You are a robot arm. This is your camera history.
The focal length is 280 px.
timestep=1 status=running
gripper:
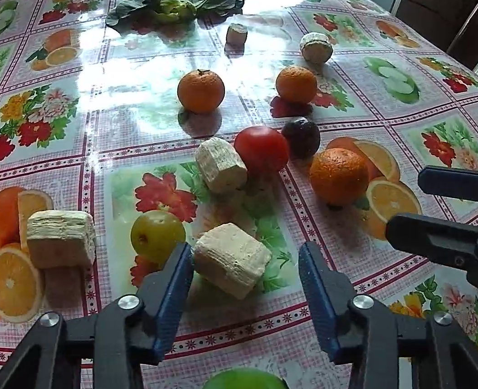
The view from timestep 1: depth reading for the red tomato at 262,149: 0.157 m.
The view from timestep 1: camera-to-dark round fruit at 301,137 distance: 0.177 m.
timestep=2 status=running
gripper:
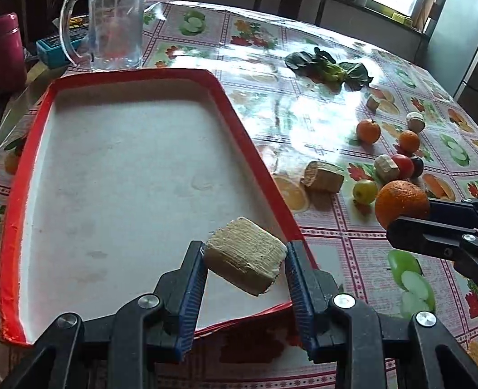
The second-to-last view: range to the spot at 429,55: 0.317 m.
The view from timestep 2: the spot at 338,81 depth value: 0.461 m.
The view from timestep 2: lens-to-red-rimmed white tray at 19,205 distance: 0.167 m.
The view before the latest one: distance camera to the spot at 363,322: 0.070 m.
